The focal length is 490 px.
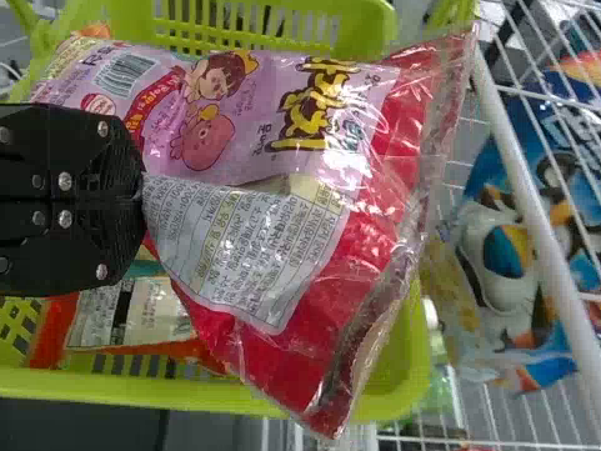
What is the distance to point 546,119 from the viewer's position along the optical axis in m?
0.435

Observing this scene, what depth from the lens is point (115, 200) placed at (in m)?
0.157

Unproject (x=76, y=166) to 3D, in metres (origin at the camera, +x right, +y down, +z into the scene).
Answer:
(-0.063, -0.017, 0.139)

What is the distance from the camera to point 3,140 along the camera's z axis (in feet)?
0.383

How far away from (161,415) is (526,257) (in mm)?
597

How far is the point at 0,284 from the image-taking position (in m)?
0.121

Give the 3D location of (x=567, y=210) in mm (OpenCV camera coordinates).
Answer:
(225, -13, 406)

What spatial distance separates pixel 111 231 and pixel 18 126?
4.7 cm

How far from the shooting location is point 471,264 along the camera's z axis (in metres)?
0.477

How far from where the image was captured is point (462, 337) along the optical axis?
482 millimetres

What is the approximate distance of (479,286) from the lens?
465 mm

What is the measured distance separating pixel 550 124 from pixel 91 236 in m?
0.415

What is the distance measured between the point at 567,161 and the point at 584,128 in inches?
1.26

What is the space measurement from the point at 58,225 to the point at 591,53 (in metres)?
0.489

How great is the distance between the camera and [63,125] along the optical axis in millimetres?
133

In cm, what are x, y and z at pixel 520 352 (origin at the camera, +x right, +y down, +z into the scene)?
(19.3, 11.2, 43.1)

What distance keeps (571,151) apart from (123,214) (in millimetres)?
395

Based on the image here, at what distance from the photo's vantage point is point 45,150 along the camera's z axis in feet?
0.422
